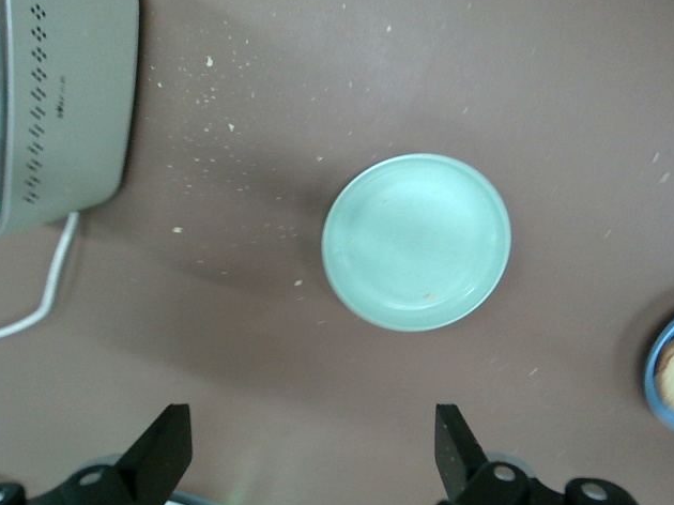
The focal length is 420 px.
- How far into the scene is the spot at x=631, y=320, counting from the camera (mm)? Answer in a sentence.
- In this image, the depth of the spot at x=631, y=320 is roughly 485mm.
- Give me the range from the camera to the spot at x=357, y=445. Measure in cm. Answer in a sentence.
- The camera is separated from the spot at x=357, y=445 by 57.1cm.
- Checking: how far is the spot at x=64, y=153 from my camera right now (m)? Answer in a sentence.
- Along the camera's viewing axis, the spot at x=64, y=153 is 0.342m out.
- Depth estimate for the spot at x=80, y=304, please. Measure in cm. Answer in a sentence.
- The distance from the camera to the spot at x=80, y=304 is 52.1cm.
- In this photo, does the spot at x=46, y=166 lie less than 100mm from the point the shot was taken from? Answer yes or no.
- no
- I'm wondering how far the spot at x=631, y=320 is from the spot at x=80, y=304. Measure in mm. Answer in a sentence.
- Taking depth into account, the spot at x=80, y=304 and the spot at x=631, y=320 are 675mm apart.
